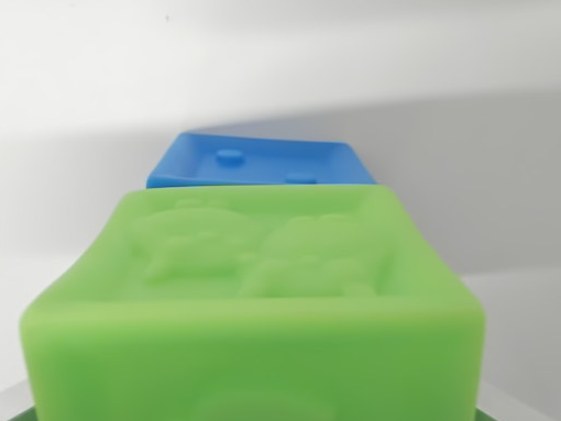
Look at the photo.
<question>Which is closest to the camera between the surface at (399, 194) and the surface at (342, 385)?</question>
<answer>The surface at (342, 385)</answer>
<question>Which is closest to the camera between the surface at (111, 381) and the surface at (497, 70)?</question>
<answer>The surface at (111, 381)</answer>
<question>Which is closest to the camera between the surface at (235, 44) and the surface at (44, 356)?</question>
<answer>The surface at (44, 356)</answer>
